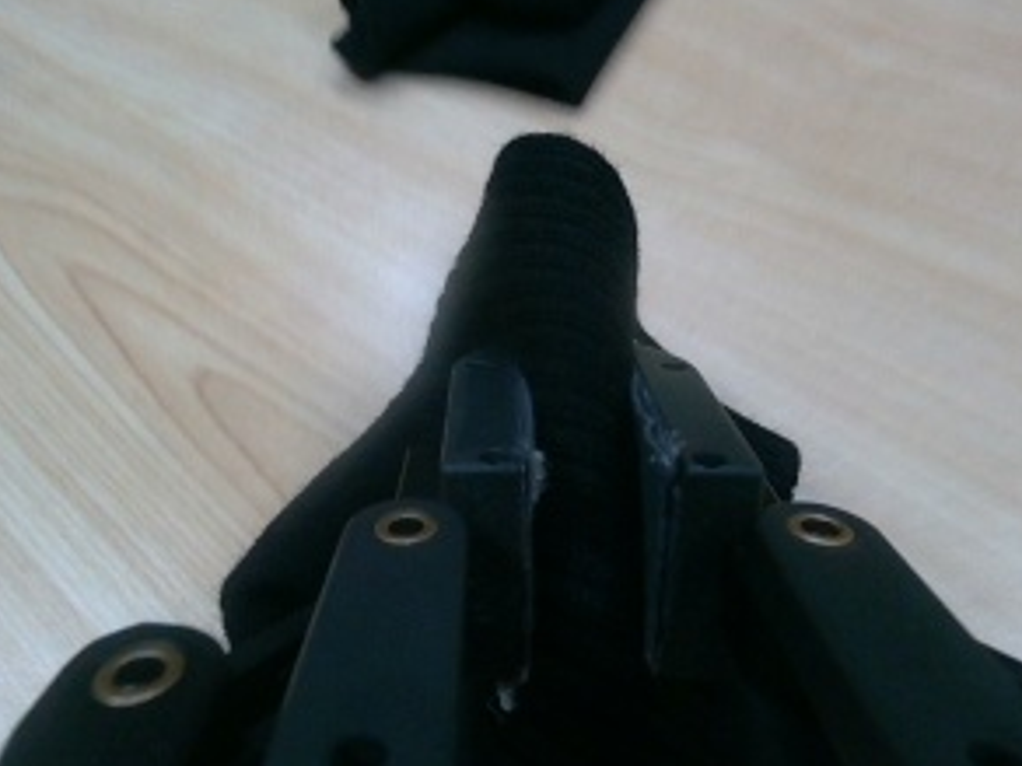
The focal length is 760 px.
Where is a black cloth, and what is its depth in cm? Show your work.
Position in the image: (512, 22)
Endpoints: (348, 31), (624, 31)
Size in the image = 624 − 348 = 276 px
True size ≈ 7.8 cm
Distance = focal length × true size / size in the image = 760 × 7.8 / 276 = 21.5 cm
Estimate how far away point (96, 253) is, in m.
0.186
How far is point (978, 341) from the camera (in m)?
0.160
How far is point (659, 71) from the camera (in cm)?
21.4
